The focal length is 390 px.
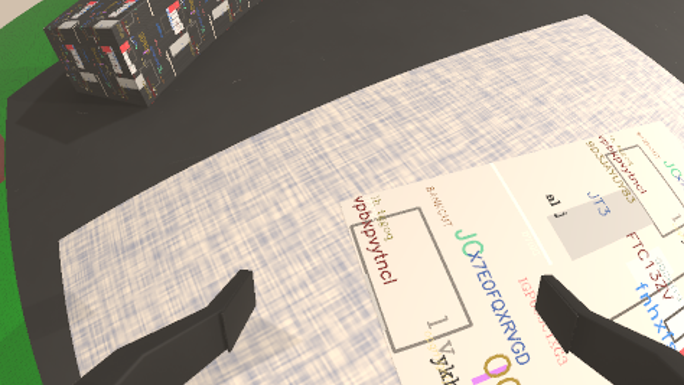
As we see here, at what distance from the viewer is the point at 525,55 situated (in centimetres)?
31.9

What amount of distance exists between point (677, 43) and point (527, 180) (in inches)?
15.31

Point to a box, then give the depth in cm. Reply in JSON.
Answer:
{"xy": [158, 16], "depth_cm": 28.2}

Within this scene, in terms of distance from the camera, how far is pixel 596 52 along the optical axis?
325 millimetres

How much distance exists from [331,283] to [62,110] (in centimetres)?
34.1

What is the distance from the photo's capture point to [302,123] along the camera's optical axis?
0.279 m

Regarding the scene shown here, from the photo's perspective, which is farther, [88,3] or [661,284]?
[88,3]

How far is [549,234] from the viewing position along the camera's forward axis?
0.209 m

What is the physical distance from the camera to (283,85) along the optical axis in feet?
1.009

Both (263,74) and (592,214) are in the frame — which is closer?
(592,214)

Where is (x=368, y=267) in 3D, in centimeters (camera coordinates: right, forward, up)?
(1.4, 20.8, -4.1)

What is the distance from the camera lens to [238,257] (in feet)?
0.713

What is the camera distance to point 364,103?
0.287 metres

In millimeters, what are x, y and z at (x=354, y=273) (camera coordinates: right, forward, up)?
(6, 207, -44)

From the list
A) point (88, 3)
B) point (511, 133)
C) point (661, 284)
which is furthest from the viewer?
point (88, 3)

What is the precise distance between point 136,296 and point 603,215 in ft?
0.979

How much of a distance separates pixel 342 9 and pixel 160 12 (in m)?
0.189

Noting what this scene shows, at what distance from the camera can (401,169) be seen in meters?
0.247
